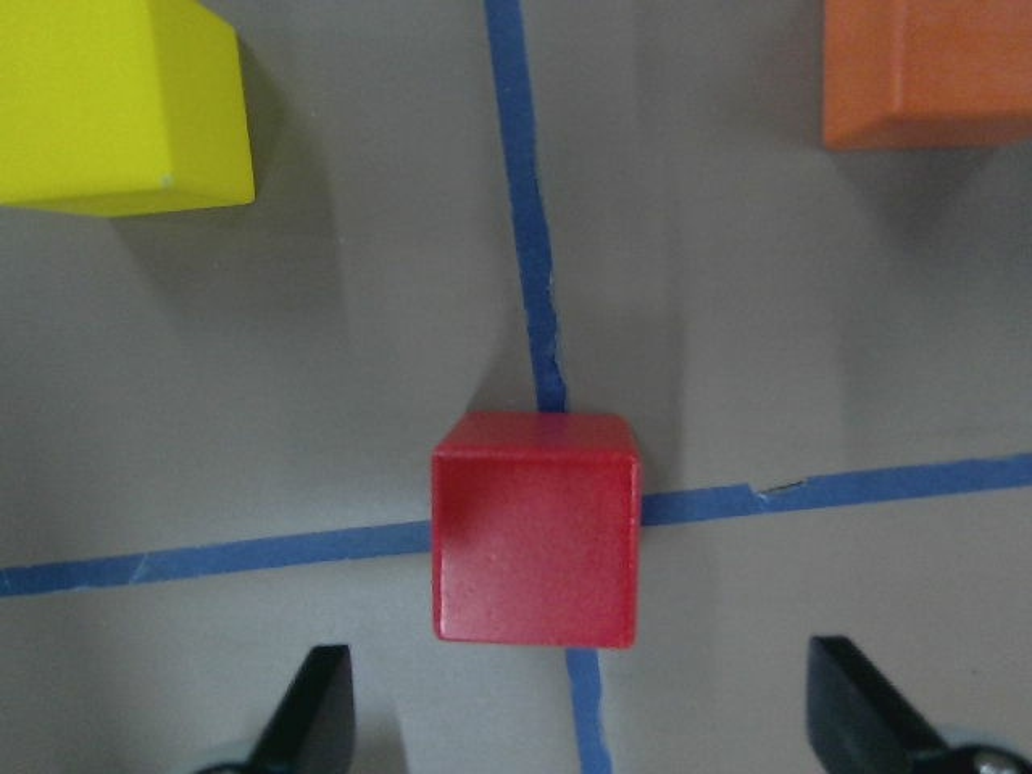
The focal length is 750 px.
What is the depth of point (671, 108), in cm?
19.8
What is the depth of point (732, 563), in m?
0.216
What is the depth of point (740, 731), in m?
0.224
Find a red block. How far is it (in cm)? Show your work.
Location: (536, 491)
Endpoints: (432, 526), (637, 532)
Apparent span = √((637 − 432)² + (532 − 526)²) = 205 px
Physical span ≈ 4.6 cm
Depth = focal length × physical span / apparent span = 750 × 4.6 / 205 = 16.8 cm
